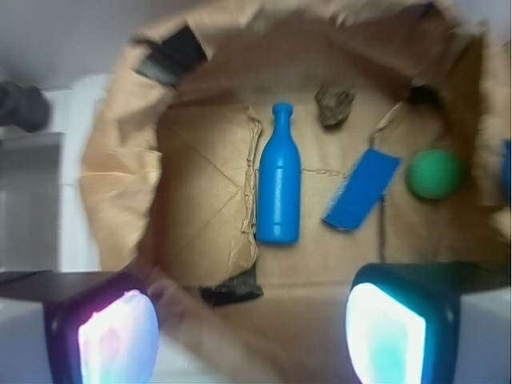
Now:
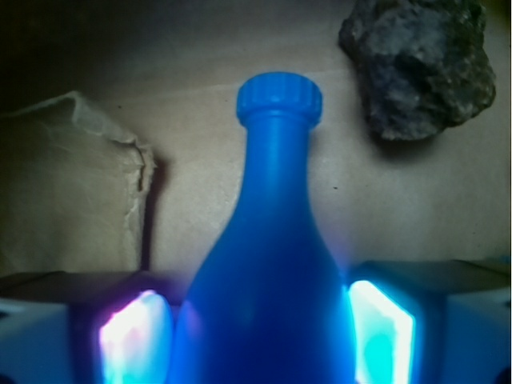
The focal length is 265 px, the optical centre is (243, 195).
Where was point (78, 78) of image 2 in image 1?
[232, 98]
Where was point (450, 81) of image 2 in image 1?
[336, 111]
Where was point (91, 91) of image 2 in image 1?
[237, 103]
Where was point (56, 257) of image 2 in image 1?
[224, 153]
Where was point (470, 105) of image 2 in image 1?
[341, 116]
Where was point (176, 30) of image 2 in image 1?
[267, 88]
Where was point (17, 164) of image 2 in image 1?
[210, 123]
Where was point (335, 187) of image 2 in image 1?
[311, 139]
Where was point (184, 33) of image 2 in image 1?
[269, 89]
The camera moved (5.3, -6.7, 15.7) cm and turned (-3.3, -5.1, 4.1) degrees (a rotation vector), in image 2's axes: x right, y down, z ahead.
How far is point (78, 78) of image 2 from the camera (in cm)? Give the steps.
Same point in image 1: (232, 98)
Lens distortion: too large to triangulate
Depth by eye ≈ 7.5 cm
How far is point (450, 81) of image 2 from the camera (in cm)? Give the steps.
Same point in image 1: (336, 111)
Lens distortion: too large to triangulate
Depth by eye ≈ 4.0 cm
